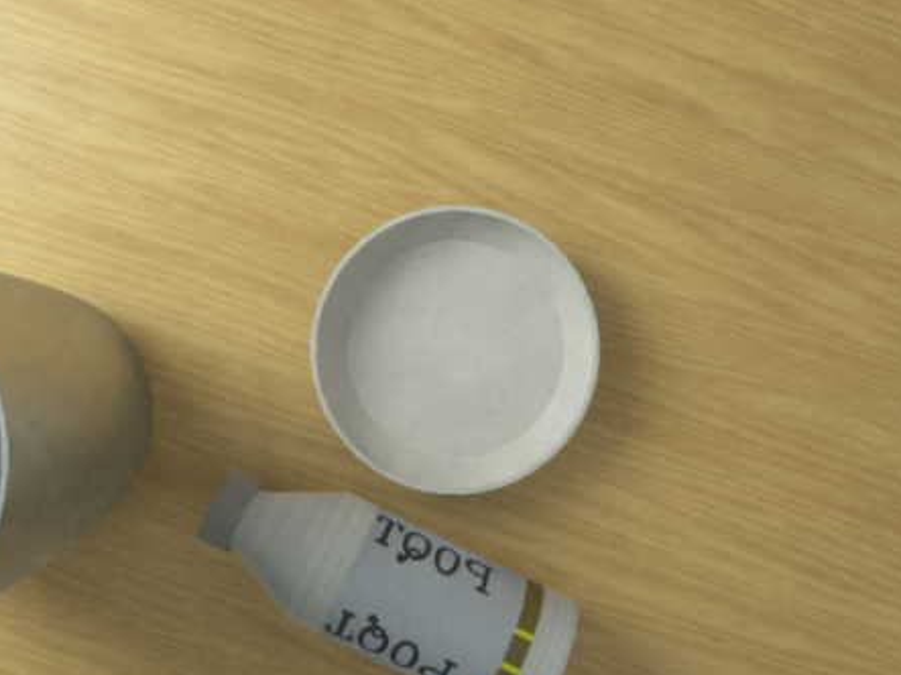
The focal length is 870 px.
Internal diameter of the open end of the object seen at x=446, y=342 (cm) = 11.7
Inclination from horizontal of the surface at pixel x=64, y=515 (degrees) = 88
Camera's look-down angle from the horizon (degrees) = 89
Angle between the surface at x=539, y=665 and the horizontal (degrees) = 13
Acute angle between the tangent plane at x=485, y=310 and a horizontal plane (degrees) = 0
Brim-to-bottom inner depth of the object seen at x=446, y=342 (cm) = 1.5
